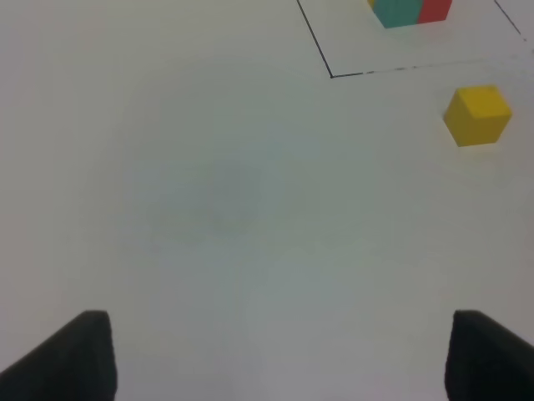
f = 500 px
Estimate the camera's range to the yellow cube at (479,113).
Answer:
Roughly 45.9 centimetres.
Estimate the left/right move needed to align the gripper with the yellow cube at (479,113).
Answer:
Right by 18.6 centimetres.
